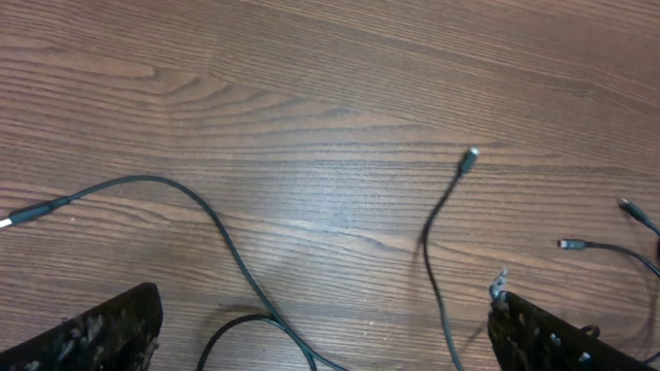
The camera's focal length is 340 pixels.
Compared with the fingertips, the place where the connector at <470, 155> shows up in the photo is higher.
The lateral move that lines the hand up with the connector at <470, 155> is 15.1 centimeters to the right.
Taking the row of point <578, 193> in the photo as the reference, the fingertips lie below it.
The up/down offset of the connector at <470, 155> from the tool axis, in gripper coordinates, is 5.7 centimeters down.
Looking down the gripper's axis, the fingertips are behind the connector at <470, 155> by 26.9 centimeters.
